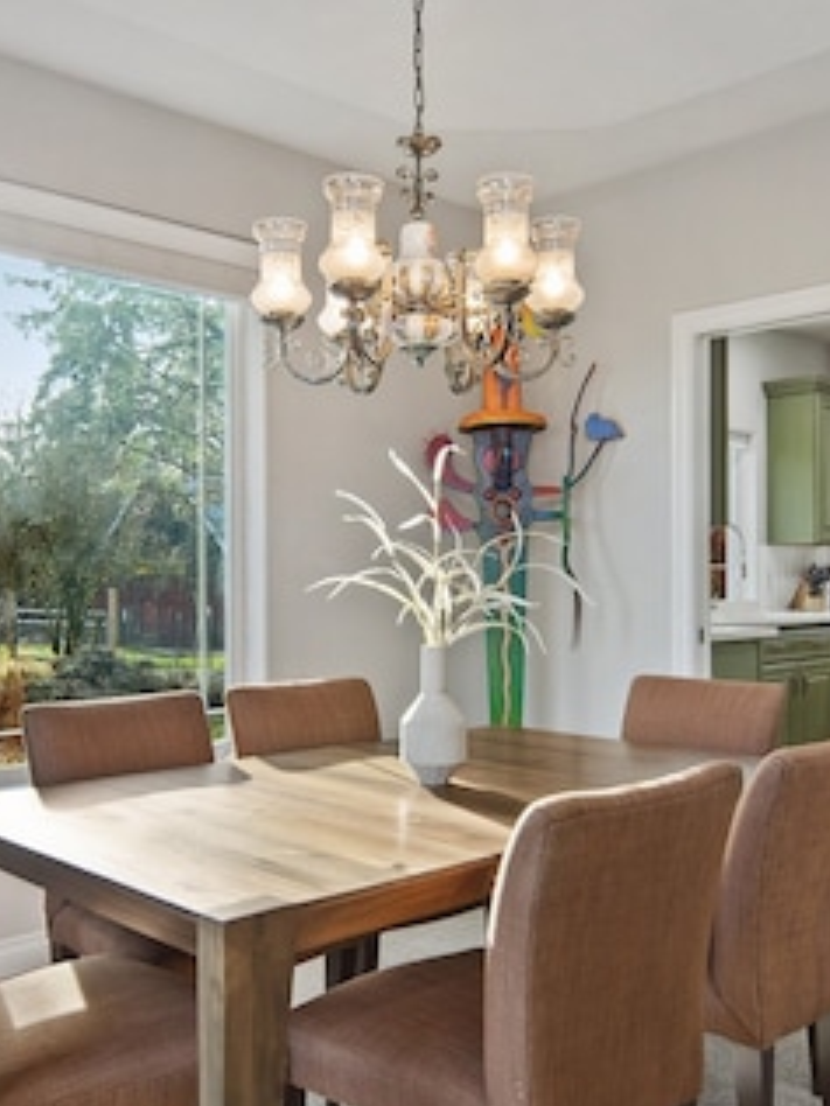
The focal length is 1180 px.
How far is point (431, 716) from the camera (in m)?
2.398
